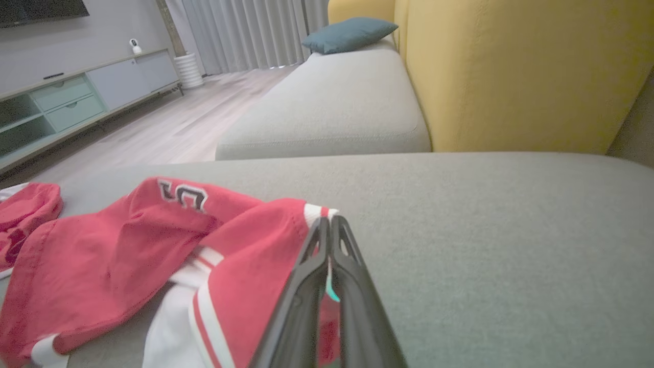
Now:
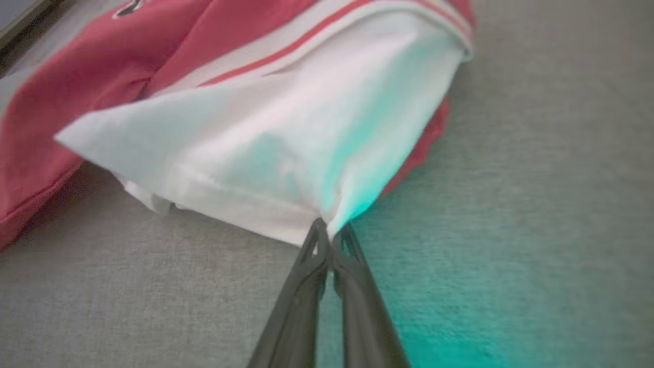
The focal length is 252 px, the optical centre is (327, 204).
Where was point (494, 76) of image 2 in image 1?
[478, 292]
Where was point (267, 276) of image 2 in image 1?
out of view
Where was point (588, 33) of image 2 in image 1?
[550, 268]
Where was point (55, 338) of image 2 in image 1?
out of view
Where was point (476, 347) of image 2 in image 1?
out of view
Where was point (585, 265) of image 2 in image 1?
out of view
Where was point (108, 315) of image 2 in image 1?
out of view
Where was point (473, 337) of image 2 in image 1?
out of view
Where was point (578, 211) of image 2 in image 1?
out of view
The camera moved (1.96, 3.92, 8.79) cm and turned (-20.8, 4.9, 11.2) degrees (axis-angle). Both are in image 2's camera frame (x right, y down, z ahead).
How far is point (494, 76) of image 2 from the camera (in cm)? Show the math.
Same point in image 1: (478, 292)
Lens distortion: small
With the camera's turn undone = (478, 292) rotated by (20.8, -4.9, -11.2) degrees = (450, 170)
Disparity in y = 170 - 76 = 94 px
Pixels from centre = 170 - 204 = -34 px
Depth = (focal length · move down - pixels from centre · move ahead) / disparity = (252 · 3.92 - (-34) · 8.79) / 94 = (987.84 - (-298.86)) / 94 = 1286.7 / 94 = 13.7 cm
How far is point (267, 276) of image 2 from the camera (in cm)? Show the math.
Same point in image 1: out of view, so can't triangulate
Depth by eye ≈ 10.9 cm
